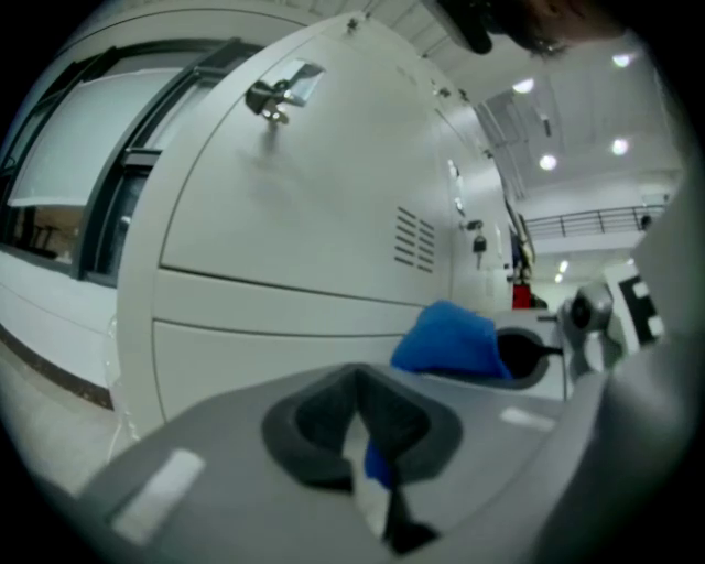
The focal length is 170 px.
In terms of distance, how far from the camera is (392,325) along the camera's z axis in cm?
15.4

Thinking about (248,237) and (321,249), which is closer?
(248,237)

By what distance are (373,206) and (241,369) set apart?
0.166m

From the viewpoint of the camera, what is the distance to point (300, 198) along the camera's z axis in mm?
110

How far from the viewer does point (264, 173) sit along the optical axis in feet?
0.317

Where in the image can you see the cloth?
(452, 339)

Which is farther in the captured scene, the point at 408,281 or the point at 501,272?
the point at 501,272

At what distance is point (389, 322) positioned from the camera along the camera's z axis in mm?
152

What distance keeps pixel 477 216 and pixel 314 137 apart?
364 mm

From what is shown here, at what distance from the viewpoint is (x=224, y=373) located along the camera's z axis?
82 mm

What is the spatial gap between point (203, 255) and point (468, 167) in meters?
0.520

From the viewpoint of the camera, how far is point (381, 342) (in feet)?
0.482

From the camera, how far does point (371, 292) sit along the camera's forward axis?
0.141 metres

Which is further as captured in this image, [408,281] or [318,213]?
[408,281]

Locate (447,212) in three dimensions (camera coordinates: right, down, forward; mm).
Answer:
(143, -107, 222)

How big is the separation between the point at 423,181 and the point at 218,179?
22.4cm

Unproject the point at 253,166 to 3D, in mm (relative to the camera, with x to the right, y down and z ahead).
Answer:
(-70, -81, 92)

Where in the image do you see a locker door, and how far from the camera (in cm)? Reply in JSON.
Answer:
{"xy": [308, 198], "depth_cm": 11.4}

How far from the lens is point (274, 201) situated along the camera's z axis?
101 mm
